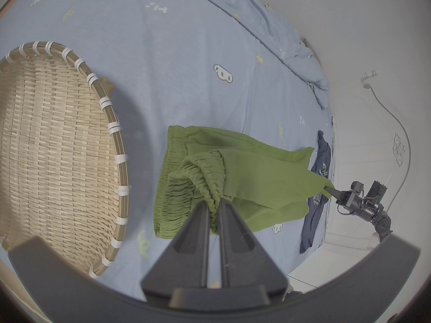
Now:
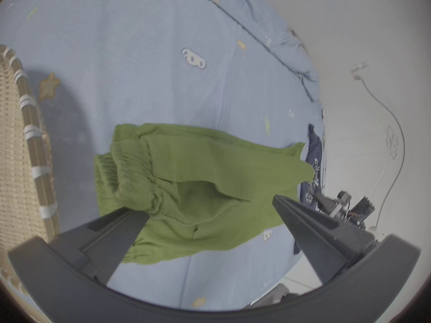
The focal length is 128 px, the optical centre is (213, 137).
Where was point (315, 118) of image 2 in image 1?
[325, 125]
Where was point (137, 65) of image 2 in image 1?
[181, 78]
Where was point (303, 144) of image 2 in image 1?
[312, 149]
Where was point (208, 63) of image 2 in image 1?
[234, 78]
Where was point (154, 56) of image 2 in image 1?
[193, 72]
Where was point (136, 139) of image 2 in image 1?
[186, 138]
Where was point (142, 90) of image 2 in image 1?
[187, 99]
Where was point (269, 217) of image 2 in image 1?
[280, 210]
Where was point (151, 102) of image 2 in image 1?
[194, 110]
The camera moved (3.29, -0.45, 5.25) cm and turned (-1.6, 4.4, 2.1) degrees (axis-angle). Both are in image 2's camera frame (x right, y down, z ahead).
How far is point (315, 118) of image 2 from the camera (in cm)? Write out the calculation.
Same point in image 1: (325, 125)
Lens distortion: too large to triangulate
Depth by eye: about 72.3 cm
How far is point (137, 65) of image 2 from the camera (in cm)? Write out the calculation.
Same point in image 1: (181, 78)
Lens distortion: too large to triangulate
Depth by eye: about 15.2 cm
